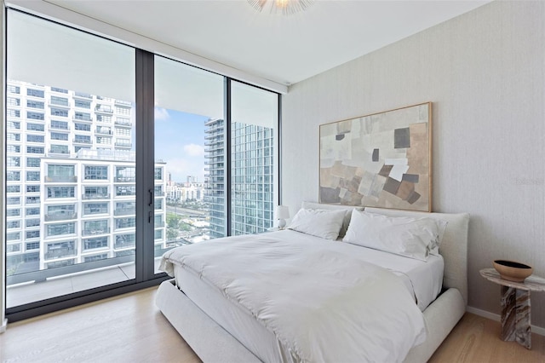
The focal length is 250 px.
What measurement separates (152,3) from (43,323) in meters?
2.92

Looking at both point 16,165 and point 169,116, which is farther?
point 169,116

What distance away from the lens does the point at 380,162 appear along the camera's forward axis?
285cm

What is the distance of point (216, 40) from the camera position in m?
2.75

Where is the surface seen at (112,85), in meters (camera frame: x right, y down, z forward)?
(-1.74, -1.05, 2.72)

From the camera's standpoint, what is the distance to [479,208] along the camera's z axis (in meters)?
2.22

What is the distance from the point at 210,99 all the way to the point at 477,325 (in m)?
3.77

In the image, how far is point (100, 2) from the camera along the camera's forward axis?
218cm

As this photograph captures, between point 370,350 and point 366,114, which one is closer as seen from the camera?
point 370,350

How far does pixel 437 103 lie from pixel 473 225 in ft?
3.96

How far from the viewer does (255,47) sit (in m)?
2.89

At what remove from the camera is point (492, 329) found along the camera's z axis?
6.56 ft

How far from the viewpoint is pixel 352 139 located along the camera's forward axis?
314cm

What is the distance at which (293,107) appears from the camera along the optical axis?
4031mm

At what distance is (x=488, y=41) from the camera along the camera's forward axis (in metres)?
2.18

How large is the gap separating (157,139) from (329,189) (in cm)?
229

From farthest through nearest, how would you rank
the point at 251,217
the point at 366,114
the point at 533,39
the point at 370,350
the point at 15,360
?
the point at 251,217, the point at 366,114, the point at 533,39, the point at 15,360, the point at 370,350

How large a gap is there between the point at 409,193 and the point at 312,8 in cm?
202

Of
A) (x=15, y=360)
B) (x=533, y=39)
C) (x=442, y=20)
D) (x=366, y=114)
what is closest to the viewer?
(x=15, y=360)

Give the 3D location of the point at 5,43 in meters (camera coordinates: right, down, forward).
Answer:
(-2.25, -1.17, 2.10)

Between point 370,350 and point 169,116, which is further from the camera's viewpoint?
point 169,116

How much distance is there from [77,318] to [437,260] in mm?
3167

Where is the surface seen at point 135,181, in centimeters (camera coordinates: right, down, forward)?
(-154, 0, 280)
